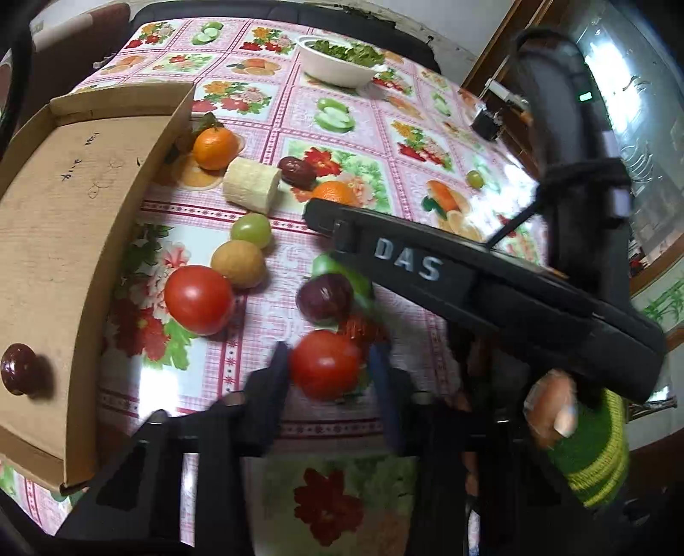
From the viewpoint of this shot, is the surface at (326,321) under 60 mm away? Answer: Nope
Tell me the distance from the viewpoint to the surface at (167,438). Answer in mm. Tell me briefly. Answer: It's about 55 mm away.
Camera-to-surface at (158,193) range? Answer in mm. Tell me briefly. Answer: 147 mm, roughly.
